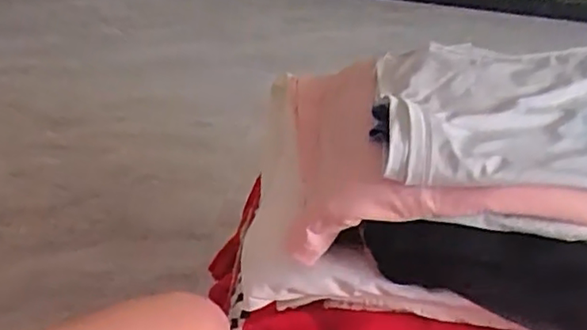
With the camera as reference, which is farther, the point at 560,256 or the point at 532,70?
the point at 532,70

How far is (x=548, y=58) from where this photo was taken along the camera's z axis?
0.631 metres

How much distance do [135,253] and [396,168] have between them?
2.845ft

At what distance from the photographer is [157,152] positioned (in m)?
1.532

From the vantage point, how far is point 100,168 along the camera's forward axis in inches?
59.12

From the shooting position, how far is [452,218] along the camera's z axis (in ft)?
1.613

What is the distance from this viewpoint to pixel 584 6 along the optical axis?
6.786 ft

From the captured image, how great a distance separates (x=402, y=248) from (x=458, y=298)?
0.081m

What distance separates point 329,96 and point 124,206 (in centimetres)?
91.2

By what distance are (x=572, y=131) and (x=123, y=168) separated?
1.146 meters

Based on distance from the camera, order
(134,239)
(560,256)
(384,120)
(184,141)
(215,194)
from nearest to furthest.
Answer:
(560,256), (384,120), (134,239), (215,194), (184,141)

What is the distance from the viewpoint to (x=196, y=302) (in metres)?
0.555

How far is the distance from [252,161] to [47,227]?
0.456m

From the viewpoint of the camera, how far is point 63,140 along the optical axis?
161.7 centimetres

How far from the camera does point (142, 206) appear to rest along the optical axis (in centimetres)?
145.0

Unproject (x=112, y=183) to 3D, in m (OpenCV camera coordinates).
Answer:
(-0.429, 0.045, 1.479)

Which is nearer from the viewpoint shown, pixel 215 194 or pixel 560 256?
pixel 560 256

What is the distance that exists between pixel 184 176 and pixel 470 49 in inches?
36.53

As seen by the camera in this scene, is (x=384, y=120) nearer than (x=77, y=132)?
Yes

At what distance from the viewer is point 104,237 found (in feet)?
4.100

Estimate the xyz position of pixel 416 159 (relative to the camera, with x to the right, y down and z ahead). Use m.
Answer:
(0.096, -0.004, 0.482)

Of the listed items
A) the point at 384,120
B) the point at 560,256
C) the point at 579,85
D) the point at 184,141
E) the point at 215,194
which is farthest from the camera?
the point at 184,141

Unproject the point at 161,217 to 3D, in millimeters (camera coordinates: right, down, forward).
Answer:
(-302, 120, 1426)
